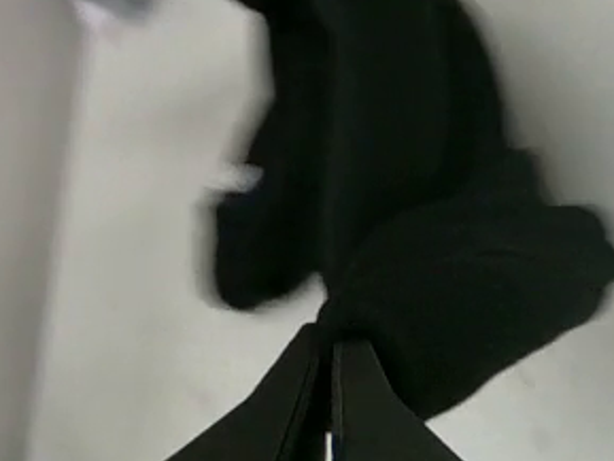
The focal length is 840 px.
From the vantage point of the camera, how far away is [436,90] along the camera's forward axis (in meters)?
0.376

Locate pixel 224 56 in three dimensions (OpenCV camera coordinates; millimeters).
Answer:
(-60, -128, 622)

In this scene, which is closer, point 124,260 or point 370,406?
point 370,406

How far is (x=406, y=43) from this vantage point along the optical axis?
14.99 inches

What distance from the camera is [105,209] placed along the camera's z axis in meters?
0.741

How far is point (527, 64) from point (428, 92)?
57mm

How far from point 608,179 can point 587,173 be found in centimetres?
1.2

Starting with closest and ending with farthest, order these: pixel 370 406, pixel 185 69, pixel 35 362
pixel 370 406, pixel 185 69, pixel 35 362

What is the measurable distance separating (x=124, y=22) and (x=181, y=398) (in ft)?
1.148

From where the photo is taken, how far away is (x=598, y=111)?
0.358m

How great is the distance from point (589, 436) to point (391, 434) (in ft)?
0.900

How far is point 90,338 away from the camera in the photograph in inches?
28.49

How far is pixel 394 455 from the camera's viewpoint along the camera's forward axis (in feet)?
0.282

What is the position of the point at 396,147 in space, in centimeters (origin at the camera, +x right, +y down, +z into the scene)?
(3.9, -3.6, 35.9)

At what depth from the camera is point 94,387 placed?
0.705m

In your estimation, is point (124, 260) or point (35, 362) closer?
point (124, 260)

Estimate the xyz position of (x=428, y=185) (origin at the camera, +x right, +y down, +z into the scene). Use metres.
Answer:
(0.052, -0.019, 0.357)

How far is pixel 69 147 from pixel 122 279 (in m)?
0.219

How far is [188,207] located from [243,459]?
54.7 cm

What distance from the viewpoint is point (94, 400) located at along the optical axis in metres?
0.701

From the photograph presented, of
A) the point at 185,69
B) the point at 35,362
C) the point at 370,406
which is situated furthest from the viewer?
the point at 35,362

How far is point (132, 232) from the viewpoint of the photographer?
2.275 ft
